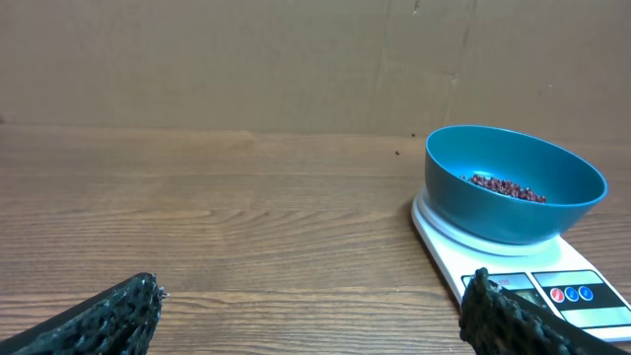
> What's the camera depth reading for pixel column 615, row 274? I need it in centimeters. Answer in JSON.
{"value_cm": 33.9}
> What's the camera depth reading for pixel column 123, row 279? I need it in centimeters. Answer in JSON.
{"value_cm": 29.4}
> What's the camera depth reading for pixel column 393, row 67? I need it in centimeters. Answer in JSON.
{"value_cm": 56.8}
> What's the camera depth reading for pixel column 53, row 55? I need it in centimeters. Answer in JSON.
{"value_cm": 51.7}
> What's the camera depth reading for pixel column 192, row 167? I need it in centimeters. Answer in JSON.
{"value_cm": 47.7}
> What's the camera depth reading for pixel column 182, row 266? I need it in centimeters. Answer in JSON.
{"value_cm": 31.2}
